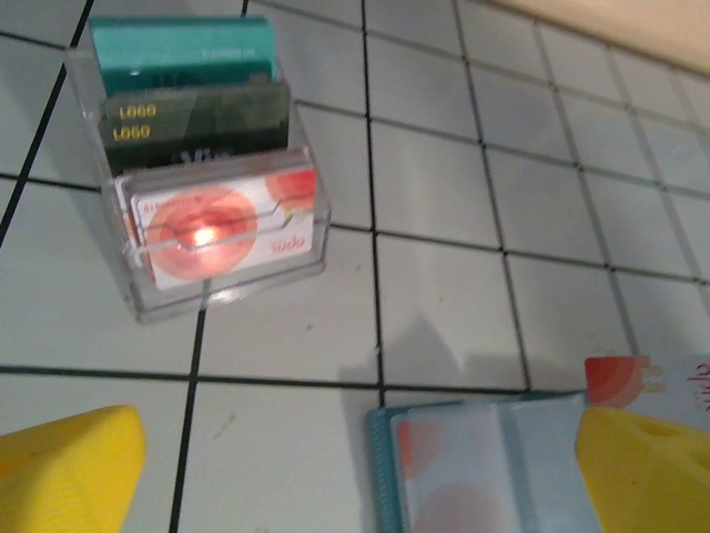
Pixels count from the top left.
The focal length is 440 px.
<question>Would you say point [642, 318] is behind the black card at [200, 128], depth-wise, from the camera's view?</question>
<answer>Yes</answer>
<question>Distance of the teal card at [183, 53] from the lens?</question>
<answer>21.2 cm</answer>
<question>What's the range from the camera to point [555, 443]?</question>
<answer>25.5 cm</answer>
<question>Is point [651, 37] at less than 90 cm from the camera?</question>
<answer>Yes</answer>
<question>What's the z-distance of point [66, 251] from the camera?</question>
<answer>22.2 cm</answer>
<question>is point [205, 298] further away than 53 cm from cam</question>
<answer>No</answer>
